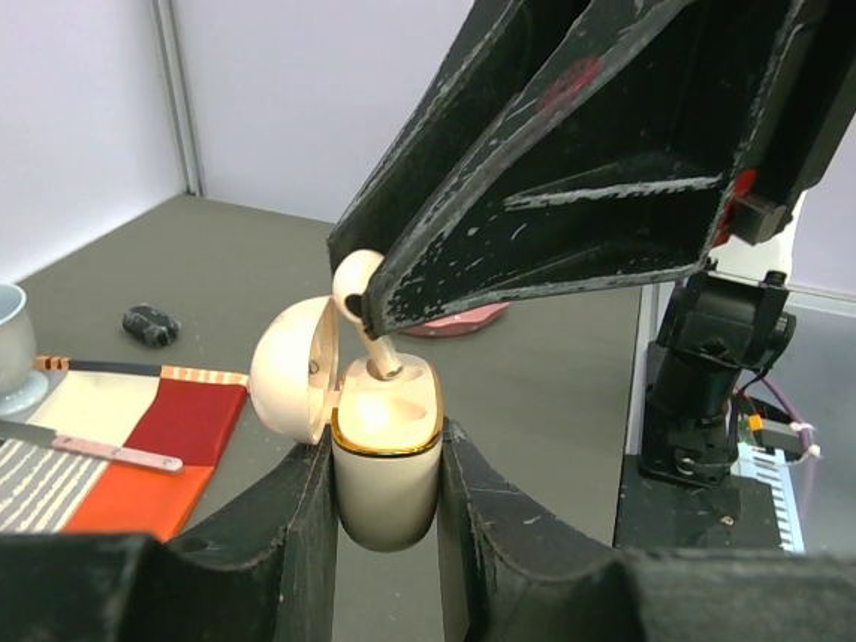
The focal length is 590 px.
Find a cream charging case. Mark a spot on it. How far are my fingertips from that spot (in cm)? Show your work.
Where the fingertips would meet: pixel (388, 435), depth ≈ 14.9 cm
Cream charging case: pixel (385, 419), depth ≈ 11.7 cm
Ahead = object depth − fingertip depth = 11.7 − 14.9 = -3.2 cm
Right of the fingertips ≈ -0.1 cm
Down from the fingertips ≈ -0.7 cm
Straight-line distance = √(ahead² + right² + down²) = √((-3.2)² + (-0.1)² + (-0.7)²) = 3.3 cm
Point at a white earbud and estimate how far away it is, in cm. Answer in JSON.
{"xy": [352, 277], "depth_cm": 12.7}
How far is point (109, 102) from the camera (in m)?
0.80
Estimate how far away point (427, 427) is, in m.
0.12
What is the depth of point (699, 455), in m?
0.48
